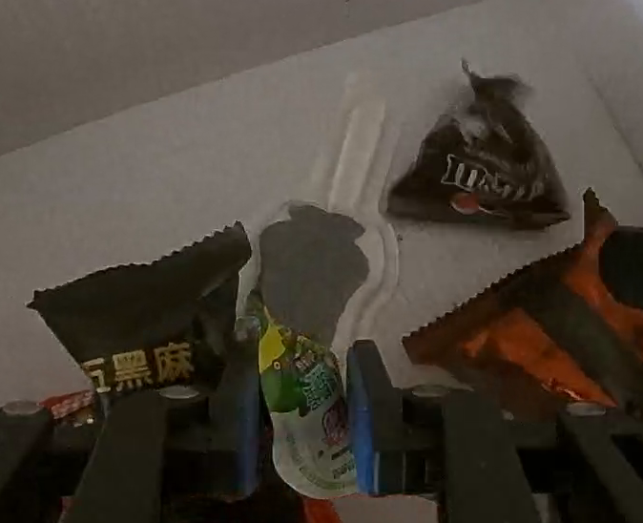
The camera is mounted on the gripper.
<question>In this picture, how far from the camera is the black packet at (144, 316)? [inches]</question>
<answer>6.2 in</answer>
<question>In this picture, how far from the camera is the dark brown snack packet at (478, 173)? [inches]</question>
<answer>9.1 in</answer>
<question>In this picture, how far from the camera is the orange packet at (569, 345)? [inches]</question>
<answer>7.5 in</answer>
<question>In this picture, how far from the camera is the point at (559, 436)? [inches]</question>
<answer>3.8 in</answer>
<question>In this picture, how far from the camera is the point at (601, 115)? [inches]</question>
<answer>10.5 in</answer>
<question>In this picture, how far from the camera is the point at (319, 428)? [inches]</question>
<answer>5.6 in</answer>
